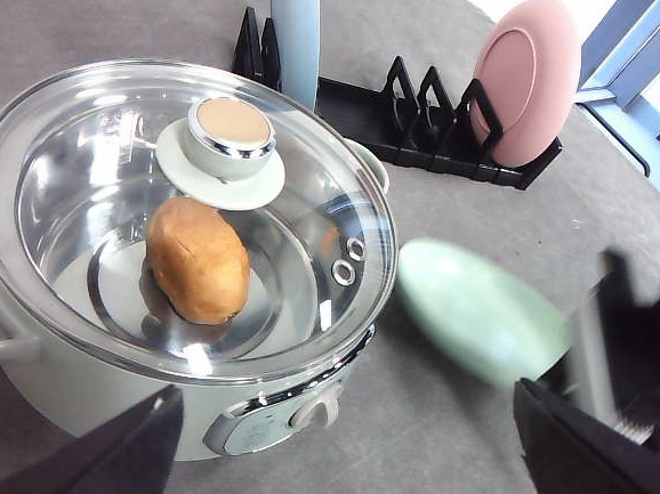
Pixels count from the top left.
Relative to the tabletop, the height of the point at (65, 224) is 0.069 m.
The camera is 0.376 m above the tabletop.
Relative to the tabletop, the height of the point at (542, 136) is 0.109 m.
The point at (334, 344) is 0.130 m above the tabletop.
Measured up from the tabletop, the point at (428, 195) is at 0.000 m.
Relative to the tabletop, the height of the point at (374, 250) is 0.130 m.
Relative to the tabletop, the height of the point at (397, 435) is 0.000 m.
